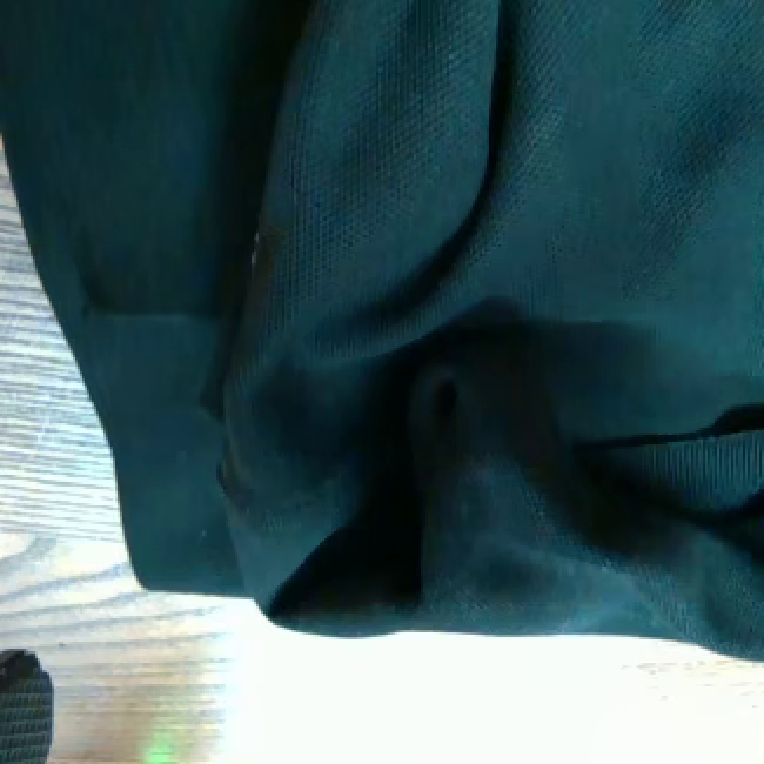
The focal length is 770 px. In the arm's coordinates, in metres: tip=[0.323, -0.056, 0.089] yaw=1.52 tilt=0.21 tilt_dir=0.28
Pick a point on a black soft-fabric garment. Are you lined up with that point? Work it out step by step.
Black soft-fabric garment: at (593, 330)
Going straight down, the gripper lands at: (384, 310)
Error right in the image ~ 0.044 m
Error up in the image ~ 0.002 m
Image right, in the arm's axes = (cos(yaw), sin(yaw)) = (cos(1.52), sin(1.52)) = (0.051, 0.999)
Image up, in the arm's axes = (-sin(yaw), cos(yaw)) = (-0.999, 0.051)
Move = error right * image right + error up * image up = 0.044 * (0.051, 0.999) + 0.002 * (-0.999, 0.051) = (0.000, 0.044) m
Target = tip + move = (0.323, -0.056) + (0.000, 0.044) = (0.323, -0.012) m
Length of the move = sqrt(0.000**2 + 0.044**2) = 0.044 m
Lined up (within 0.02 m)? 0.044 >= 0.02, so no
